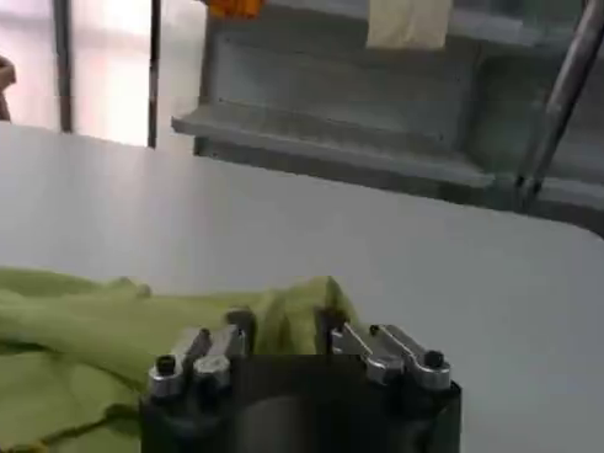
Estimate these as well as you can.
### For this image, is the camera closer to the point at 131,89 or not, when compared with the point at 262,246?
No.

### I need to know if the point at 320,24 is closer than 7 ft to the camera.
Yes.

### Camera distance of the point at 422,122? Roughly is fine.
Somewhere near 5 ft.

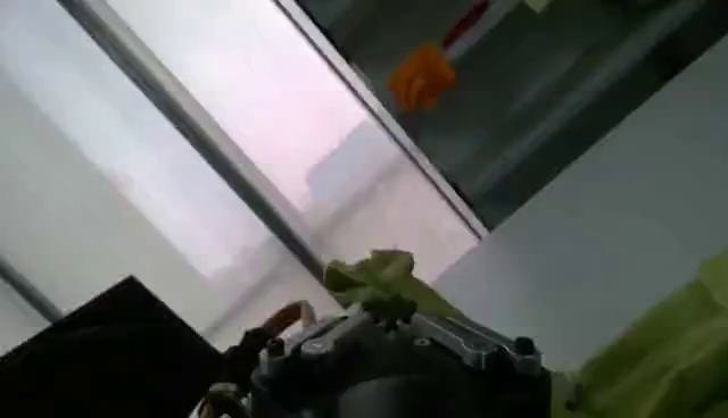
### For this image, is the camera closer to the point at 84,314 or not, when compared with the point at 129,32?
Yes.

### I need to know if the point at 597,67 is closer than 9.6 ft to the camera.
Yes.

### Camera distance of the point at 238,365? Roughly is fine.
Somewhere near 5 ft.

